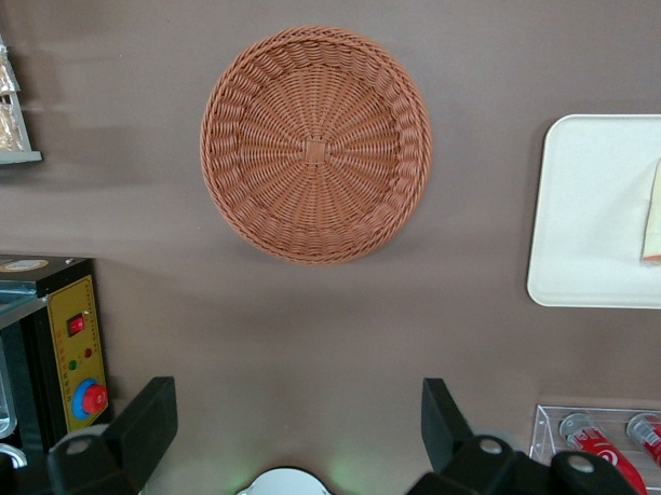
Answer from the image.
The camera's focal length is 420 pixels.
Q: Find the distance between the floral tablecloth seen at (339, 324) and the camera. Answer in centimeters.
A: I can't answer that: there isn't a floral tablecloth in the photo.
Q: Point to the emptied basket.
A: (316, 145)
